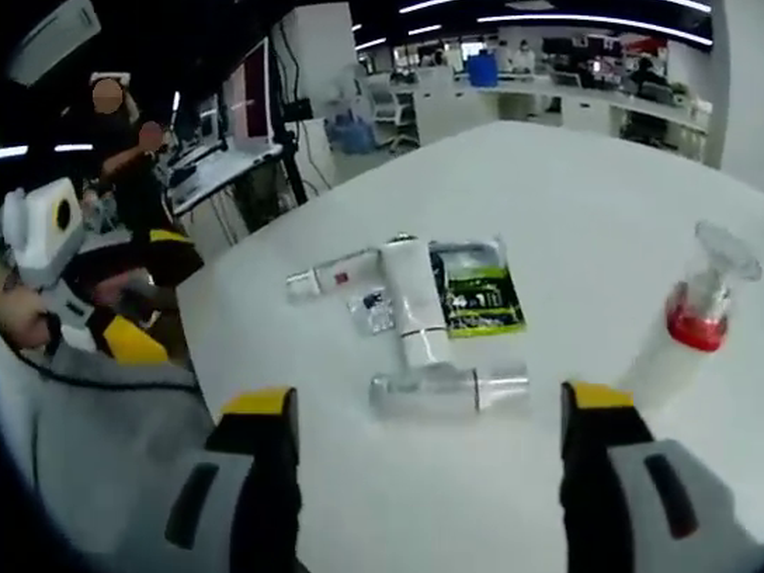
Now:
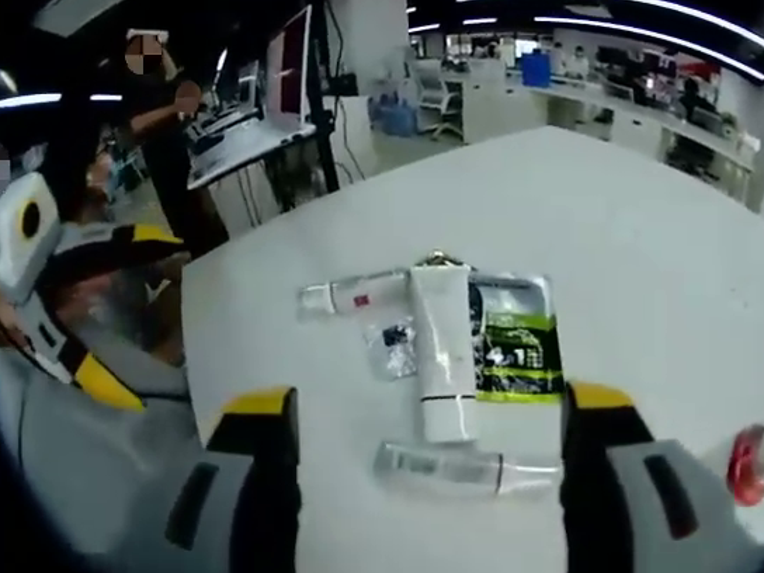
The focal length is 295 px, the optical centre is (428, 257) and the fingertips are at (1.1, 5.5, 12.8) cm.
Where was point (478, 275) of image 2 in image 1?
[437, 246]
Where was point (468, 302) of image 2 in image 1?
[431, 265]
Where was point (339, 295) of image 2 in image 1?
[322, 276]
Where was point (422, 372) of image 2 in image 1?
[399, 320]
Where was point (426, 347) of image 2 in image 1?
[399, 301]
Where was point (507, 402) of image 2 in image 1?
[475, 335]
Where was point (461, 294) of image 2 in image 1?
[424, 259]
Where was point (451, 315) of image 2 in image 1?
[417, 274]
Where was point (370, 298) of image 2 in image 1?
[348, 275]
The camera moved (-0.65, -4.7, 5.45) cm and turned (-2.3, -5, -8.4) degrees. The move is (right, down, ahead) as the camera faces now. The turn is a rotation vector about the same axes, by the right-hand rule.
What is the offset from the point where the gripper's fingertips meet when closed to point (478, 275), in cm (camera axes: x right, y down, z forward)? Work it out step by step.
Match in image 1: (437, 246)
Lens distortion: small
Corrected for the turn = (437, 246) rotated by (2.3, 5, 8.4) degrees = (465, 237)
Shift in y = 237 - 275 = -38 px
Pixels from centre = 237 - 257 = -20 px
Depth = (focal length * move down - pixels from centre * move ahead) / shift = (295 * (-4.7) - (-20) * 5.45) / (-38) = (-1386.5 - (-109)) / (-38) = -1277.5 / (-38) = 33.6 cm
Right of the camera = (x - centre x) * depth / focal length = (478 - 428) * 33.6 / 295 = 5.7 cm
Down from the camera = (y - centre y) * depth / focal length = (275 - 257) * 33.6 / 295 = 2.1 cm
Offset = (right, down, depth) - fingertips = (5.7, 2.1, 33.6) - (1.1, 5.5, 12.8) = (4.6, -3.4, 20.8) cm
If I closed now, would that point be between the fingertips? no
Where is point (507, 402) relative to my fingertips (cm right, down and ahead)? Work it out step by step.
Match in image 1: (475, 335)
Lens distortion: too large to triangulate
Estimated depth ~ 21.3 cm
Right of the camera ~ 6.4 cm
Down from the camera ~ 11.8 cm
Offset = (right, down, depth) - fingertips = (6.4, 11.8, 21.3) - (1.1, 5.5, 12.8) = (5.3, 6.3, 8.5) cm
If I closed now, would that point be between the fingertips? no
